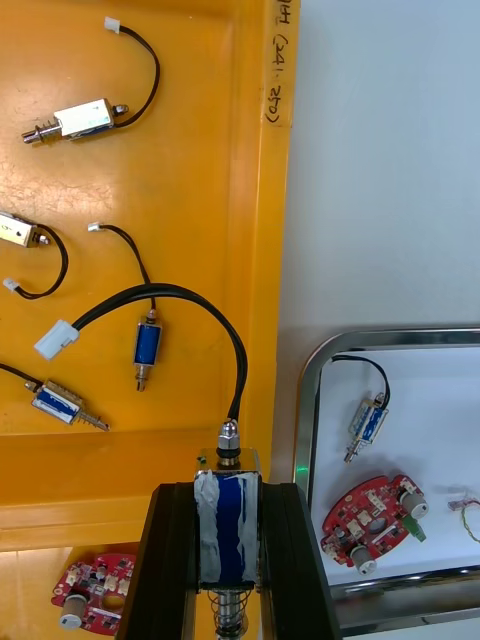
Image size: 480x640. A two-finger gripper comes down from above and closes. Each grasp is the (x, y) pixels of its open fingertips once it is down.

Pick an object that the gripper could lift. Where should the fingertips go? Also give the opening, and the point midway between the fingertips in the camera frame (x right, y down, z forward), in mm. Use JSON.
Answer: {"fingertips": [[117, 344], [173, 352]], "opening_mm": 37, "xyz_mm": [-56, 26, 264]}

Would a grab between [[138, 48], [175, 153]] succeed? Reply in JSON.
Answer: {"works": false, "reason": "misses"}

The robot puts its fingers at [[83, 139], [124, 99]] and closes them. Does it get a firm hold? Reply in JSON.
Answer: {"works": false, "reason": "finger_hits_object"}

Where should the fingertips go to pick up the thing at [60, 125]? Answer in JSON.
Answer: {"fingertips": [[77, 90], [98, 155]]}

